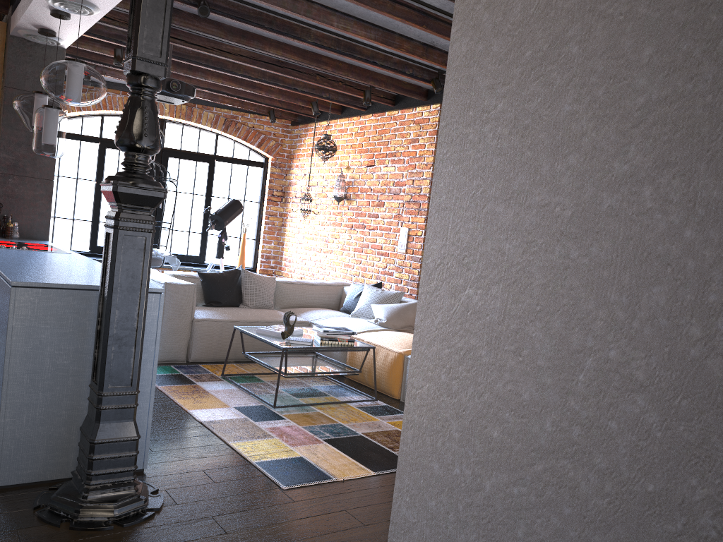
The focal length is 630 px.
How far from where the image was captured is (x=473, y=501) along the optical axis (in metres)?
0.74

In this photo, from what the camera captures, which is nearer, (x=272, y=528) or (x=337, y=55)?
(x=272, y=528)

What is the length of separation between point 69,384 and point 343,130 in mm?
5468

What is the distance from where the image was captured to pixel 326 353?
5.40 meters

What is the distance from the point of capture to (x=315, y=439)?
3.54 m

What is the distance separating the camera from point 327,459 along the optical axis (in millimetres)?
3246

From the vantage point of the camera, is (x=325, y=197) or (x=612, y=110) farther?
(x=325, y=197)

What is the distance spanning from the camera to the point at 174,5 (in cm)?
467

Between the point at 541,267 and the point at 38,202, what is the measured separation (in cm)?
528

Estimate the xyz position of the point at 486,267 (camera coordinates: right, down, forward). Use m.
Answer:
(0.15, -0.01, 0.75)

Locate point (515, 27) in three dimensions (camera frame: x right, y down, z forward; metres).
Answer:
(0.18, -0.29, 0.74)

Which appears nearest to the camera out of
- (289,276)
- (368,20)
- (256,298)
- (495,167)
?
(495,167)

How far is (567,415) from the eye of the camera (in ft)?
2.12

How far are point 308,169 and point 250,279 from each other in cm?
270

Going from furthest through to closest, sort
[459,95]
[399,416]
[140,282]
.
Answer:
[399,416]
[140,282]
[459,95]

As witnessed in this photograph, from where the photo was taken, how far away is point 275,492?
279cm

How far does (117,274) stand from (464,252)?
1885mm

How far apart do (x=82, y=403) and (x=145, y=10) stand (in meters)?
1.60

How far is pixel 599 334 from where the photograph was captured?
62cm

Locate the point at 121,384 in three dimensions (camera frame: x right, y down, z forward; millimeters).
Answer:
(-928, 422, 2417)

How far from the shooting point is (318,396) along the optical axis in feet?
14.7

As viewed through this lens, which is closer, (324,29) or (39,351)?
(39,351)

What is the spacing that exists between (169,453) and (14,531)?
930mm
